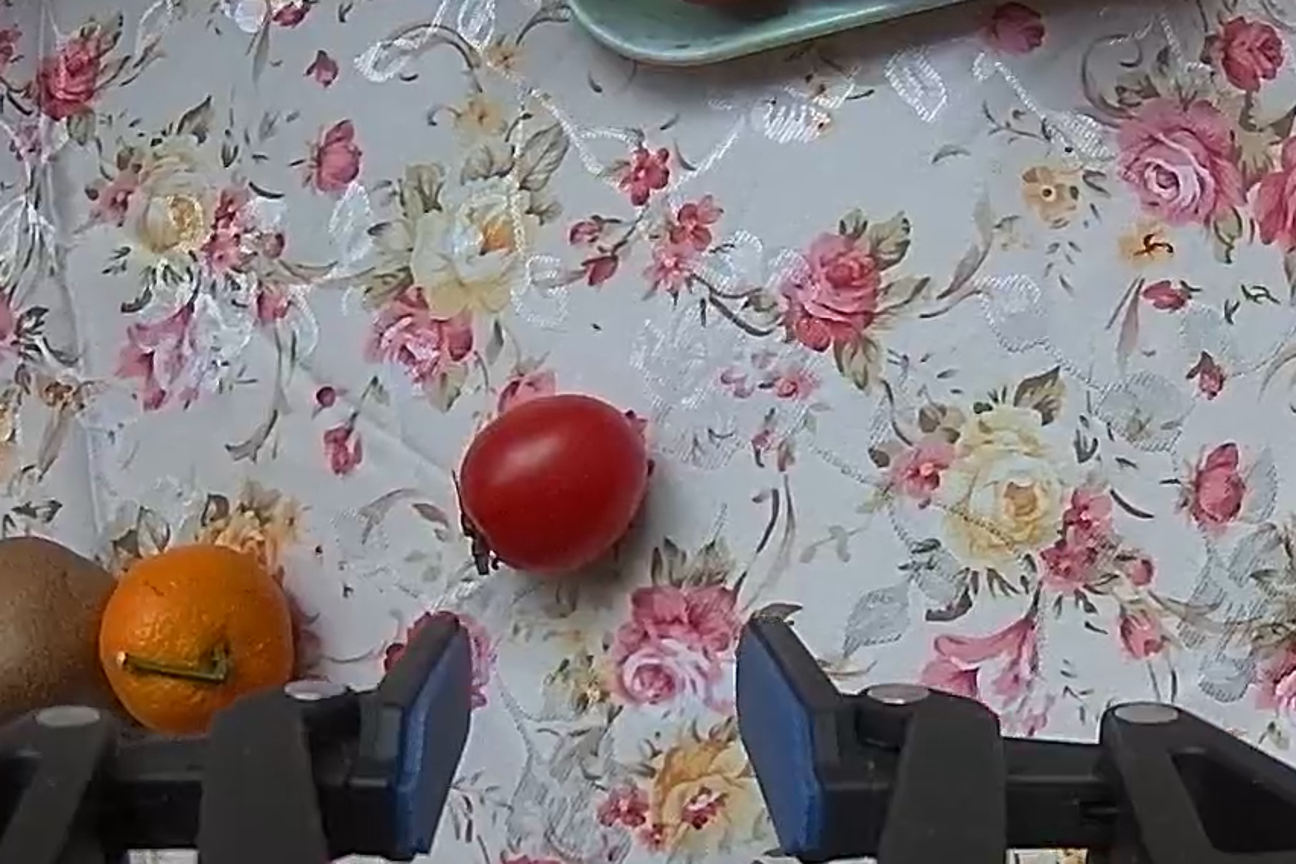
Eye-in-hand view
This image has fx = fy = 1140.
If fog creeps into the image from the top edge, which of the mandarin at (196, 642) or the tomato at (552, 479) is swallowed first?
the tomato
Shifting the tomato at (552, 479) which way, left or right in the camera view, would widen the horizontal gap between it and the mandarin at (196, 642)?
right
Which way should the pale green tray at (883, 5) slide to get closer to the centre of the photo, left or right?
left
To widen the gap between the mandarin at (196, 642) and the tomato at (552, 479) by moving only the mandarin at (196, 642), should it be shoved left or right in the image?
left
